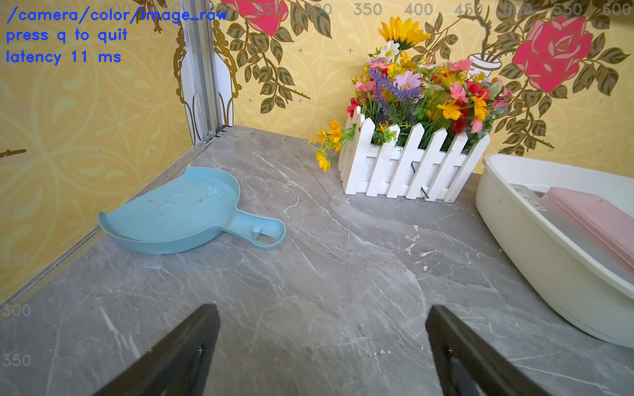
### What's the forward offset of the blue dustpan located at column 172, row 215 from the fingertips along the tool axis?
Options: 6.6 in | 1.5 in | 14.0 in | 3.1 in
6.6 in

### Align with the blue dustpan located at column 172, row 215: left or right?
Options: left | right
left

